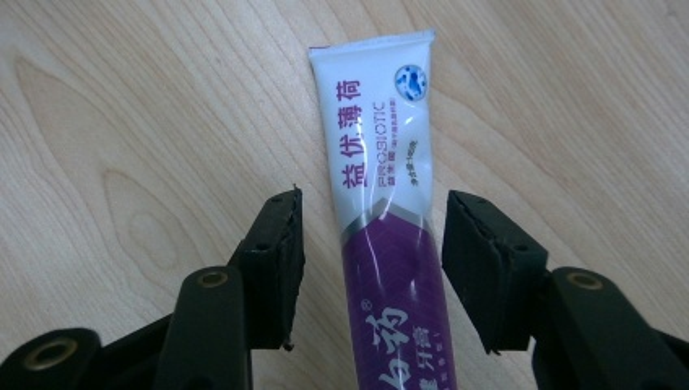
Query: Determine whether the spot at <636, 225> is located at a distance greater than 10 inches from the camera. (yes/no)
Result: no
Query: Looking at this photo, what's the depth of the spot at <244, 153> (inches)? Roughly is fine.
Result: Around 5 inches.
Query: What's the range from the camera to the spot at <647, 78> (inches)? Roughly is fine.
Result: Approximately 5 inches.
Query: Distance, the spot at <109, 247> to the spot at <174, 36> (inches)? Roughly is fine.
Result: Best guess: 3 inches.
